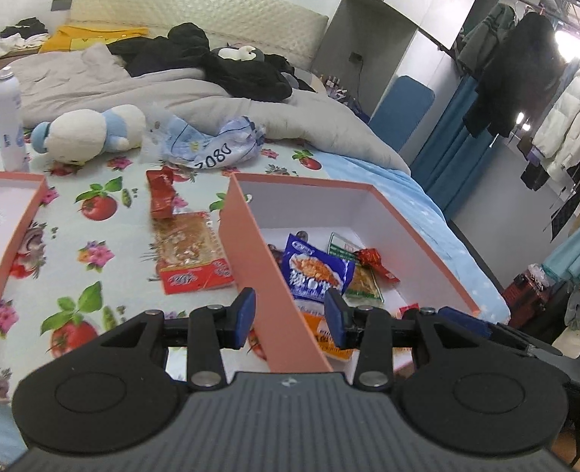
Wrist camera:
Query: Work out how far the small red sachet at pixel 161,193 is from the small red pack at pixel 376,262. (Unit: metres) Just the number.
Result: 0.427
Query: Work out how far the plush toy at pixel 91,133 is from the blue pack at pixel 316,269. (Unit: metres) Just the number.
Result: 0.479
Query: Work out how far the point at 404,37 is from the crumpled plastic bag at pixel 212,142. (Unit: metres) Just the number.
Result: 1.816
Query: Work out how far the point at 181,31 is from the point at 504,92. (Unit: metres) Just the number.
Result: 1.563
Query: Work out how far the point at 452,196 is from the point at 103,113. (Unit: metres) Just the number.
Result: 2.453
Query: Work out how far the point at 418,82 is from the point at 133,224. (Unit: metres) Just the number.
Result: 1.868
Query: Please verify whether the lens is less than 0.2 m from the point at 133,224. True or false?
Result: false
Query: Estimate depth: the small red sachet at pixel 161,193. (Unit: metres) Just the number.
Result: 0.463
